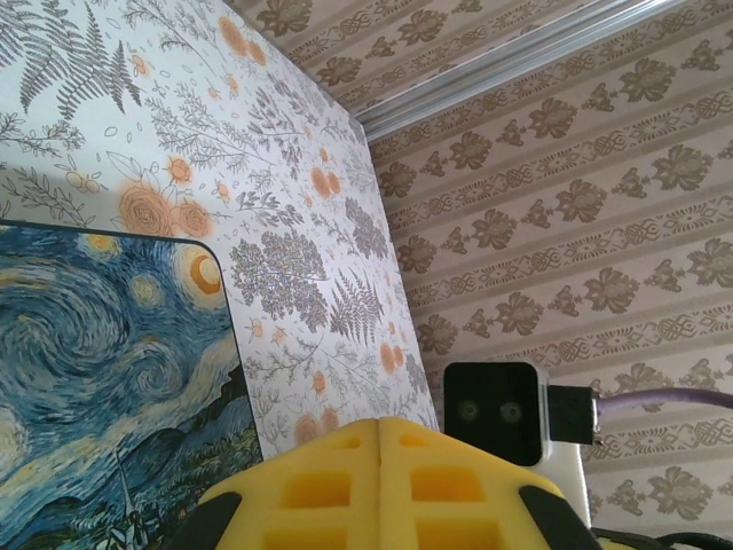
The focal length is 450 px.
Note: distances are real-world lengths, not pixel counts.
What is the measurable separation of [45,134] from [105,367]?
0.535ft

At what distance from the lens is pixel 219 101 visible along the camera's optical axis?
406 mm

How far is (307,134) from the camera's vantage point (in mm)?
558

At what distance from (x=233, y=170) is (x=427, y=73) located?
475 mm

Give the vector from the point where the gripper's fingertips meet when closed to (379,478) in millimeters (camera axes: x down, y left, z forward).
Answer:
(-4, 0, -27)

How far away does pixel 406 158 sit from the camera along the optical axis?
79.9 centimetres

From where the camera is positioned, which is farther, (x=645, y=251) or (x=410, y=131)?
(x=410, y=131)

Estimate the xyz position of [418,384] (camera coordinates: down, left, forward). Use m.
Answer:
(0.161, -0.071, 0.660)

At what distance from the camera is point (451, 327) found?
29.02 inches

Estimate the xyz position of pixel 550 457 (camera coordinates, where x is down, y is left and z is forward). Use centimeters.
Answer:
(7.1, -7.0, 17.2)

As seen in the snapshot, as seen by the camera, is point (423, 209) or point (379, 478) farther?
point (423, 209)

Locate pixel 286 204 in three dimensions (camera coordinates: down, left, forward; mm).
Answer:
(-74, 87, 463)

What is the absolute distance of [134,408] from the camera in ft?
0.541

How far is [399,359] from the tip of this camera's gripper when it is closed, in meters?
0.532

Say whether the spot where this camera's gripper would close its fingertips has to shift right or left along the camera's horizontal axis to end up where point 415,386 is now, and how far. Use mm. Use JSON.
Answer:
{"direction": "right", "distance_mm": 63}

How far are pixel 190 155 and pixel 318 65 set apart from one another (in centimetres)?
38.3

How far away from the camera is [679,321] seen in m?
0.609

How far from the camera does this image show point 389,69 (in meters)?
0.704

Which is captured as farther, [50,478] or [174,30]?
[174,30]

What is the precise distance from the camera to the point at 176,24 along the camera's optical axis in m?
0.381

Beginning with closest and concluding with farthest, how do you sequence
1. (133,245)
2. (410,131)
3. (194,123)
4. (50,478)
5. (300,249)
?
(50,478) → (133,245) → (194,123) → (300,249) → (410,131)

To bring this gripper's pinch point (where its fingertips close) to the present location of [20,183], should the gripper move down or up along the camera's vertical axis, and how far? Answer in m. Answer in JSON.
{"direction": "up", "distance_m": 0.081}

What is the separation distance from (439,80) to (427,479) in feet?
2.549

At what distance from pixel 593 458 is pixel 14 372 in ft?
2.298

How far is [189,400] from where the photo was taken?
188mm

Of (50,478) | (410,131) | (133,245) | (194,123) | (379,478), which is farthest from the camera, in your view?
(410,131)

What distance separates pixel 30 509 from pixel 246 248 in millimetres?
269
